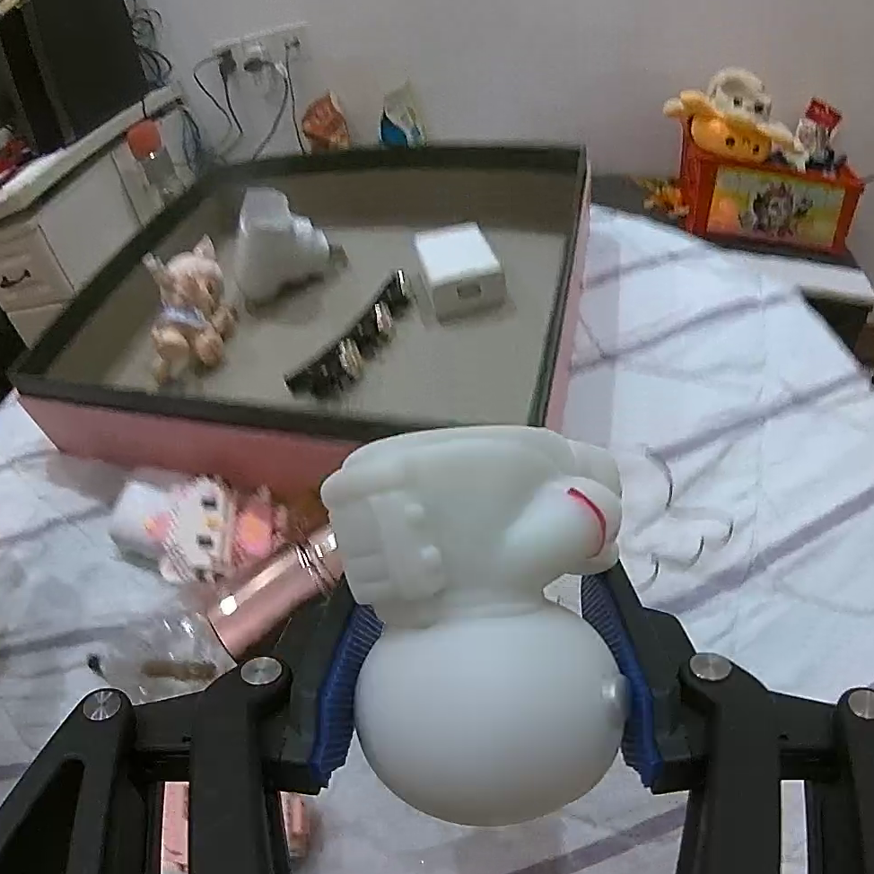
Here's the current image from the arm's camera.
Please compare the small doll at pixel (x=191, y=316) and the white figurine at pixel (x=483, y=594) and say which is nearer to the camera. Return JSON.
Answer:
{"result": "white figurine"}
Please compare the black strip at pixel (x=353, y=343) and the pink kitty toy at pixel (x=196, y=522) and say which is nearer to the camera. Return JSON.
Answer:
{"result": "pink kitty toy"}
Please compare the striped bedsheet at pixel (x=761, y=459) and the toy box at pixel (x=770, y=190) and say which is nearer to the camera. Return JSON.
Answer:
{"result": "striped bedsheet"}
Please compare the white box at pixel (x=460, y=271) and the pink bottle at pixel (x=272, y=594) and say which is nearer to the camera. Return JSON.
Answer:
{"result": "pink bottle"}
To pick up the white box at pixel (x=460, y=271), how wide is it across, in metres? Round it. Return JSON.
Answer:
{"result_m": 0.04}
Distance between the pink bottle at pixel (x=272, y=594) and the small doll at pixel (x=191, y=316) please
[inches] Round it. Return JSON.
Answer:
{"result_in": 7}
